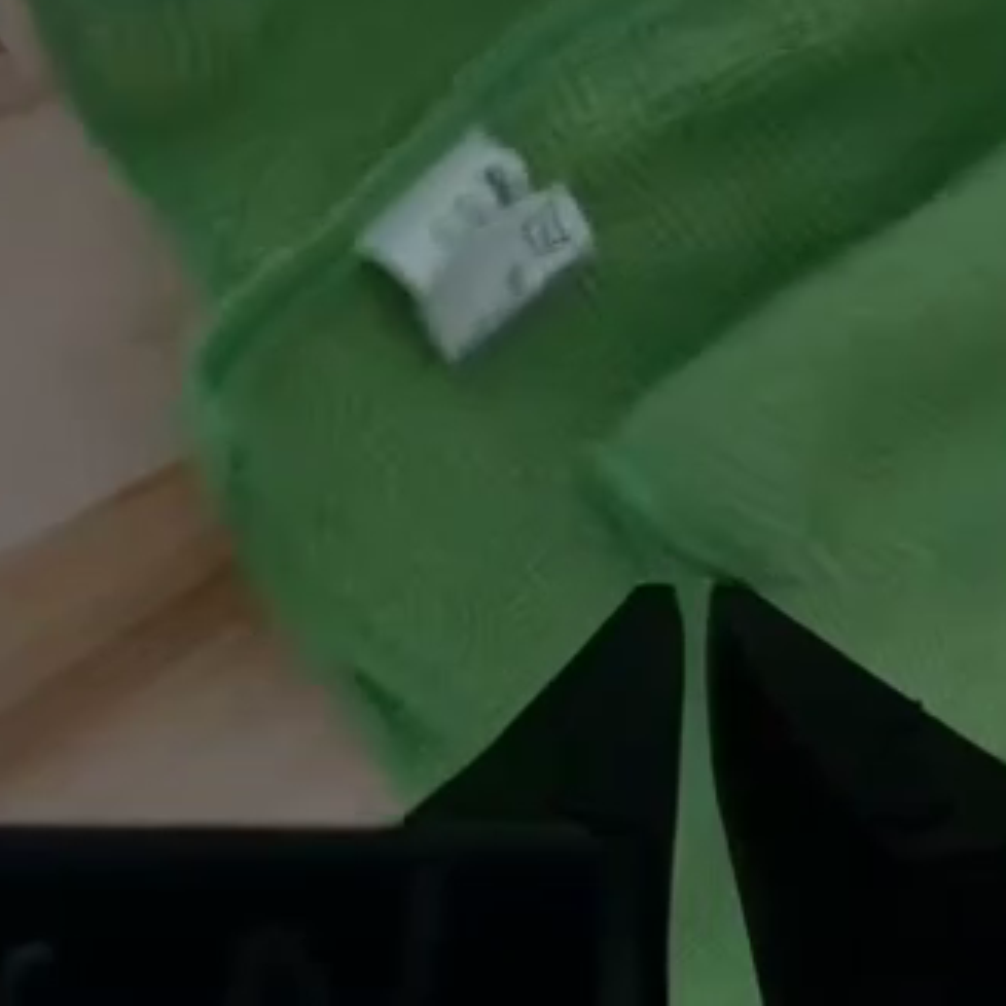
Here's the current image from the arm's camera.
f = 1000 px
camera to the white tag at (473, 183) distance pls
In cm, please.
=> 12.4 centimeters.
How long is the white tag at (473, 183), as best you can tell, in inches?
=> 0.8 inches.
